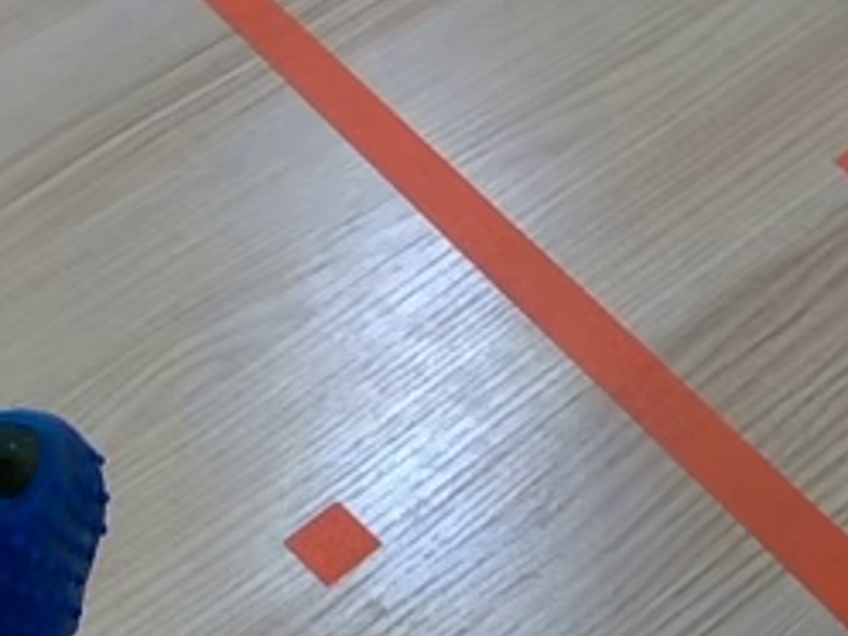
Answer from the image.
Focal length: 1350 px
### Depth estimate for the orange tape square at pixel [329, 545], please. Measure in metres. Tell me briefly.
Close to 0.38 m.

